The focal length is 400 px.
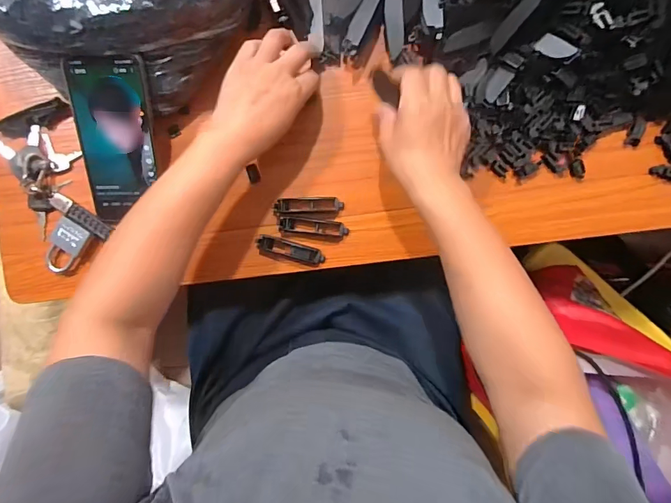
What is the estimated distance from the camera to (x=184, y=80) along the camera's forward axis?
1.290 feet

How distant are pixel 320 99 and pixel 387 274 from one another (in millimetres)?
245

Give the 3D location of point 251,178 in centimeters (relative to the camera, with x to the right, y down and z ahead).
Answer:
(-9.5, -8.2, 43.8)

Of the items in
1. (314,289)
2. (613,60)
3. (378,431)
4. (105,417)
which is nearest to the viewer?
(105,417)

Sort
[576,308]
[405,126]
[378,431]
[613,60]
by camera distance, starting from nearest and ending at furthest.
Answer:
[378,431]
[405,126]
[613,60]
[576,308]

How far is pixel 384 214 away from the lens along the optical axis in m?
0.452

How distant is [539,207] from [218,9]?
390 mm

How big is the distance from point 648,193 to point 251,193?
1.419ft

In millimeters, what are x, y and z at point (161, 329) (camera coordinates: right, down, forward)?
(-462, 207, 1012)

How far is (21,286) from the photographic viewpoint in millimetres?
435

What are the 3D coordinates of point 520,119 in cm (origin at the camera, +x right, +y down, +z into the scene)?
(18.9, -13.7, 43.9)

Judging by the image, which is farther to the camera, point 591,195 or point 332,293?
point 332,293

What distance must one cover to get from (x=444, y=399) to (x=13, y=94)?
63.1 cm

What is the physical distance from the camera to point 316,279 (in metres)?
0.558

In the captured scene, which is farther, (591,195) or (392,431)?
(591,195)

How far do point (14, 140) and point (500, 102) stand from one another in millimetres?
532

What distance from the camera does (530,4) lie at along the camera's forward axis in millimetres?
390

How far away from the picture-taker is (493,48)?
1.379 feet

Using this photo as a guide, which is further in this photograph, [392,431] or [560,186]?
[560,186]

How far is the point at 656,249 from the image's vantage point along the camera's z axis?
2.725 ft

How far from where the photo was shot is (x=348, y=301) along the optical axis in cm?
55.1

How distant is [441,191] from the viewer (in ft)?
1.175

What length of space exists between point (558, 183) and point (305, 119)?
0.286 m
